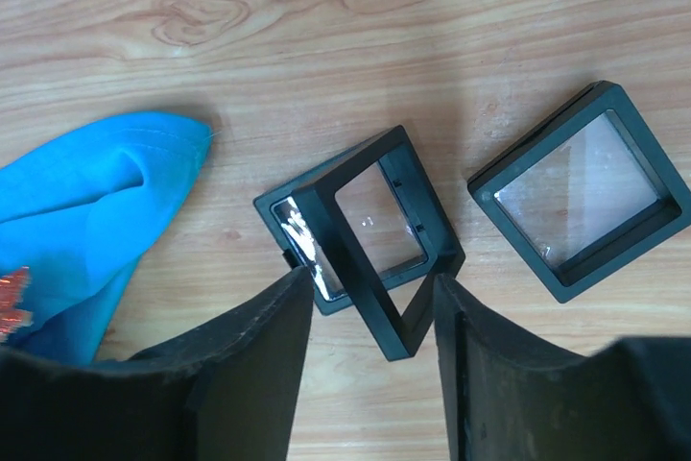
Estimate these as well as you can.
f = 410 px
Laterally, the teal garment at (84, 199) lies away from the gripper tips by 147 mm to the left.
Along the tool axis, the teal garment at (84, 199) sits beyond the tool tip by 60 mm.
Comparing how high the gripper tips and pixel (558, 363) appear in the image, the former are higher.
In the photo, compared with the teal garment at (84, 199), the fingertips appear lower.
